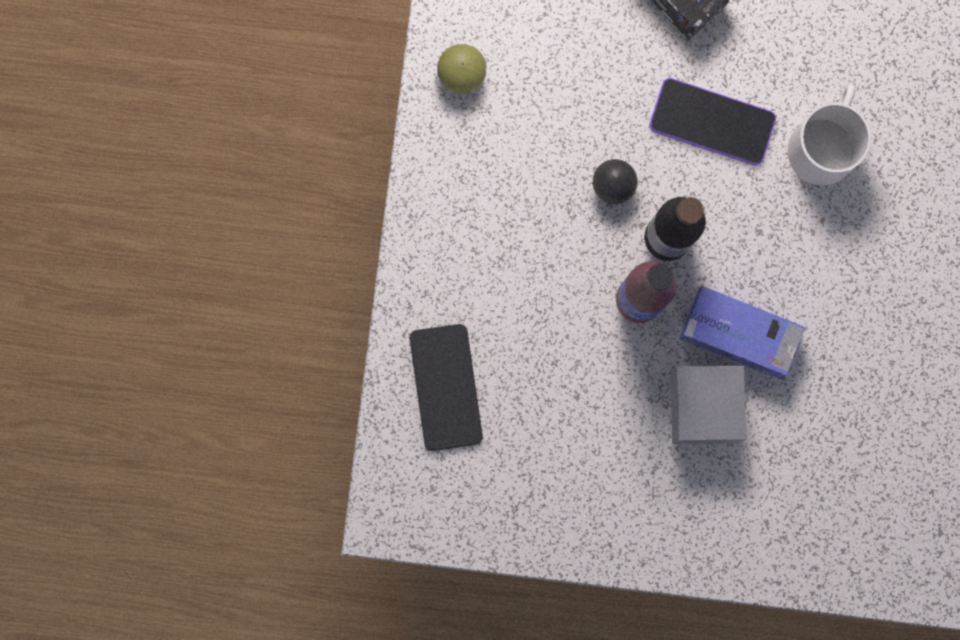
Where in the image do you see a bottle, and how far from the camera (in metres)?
(675, 228), 2.951 metres

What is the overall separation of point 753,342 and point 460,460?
1.278ft

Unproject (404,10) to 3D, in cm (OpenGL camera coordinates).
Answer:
(-11.6, 47.6, -383.3)

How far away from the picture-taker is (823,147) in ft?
10.305

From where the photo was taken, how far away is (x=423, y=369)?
3.086 meters

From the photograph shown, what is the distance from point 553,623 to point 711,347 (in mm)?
809

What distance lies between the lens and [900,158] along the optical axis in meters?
3.148

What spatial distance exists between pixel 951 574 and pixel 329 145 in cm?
122.9

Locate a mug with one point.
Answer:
(829, 141)

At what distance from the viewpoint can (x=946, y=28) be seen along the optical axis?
3.168 m

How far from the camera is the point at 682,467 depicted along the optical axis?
3.094 m

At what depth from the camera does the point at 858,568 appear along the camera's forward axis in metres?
3.090

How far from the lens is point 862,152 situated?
3071 mm

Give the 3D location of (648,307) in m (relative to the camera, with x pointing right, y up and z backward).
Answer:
(0.201, 0.015, -2.967)

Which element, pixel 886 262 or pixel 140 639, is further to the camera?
pixel 140 639

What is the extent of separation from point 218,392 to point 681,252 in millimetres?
977

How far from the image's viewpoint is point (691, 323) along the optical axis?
10.050 feet

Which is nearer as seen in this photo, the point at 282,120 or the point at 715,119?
the point at 715,119
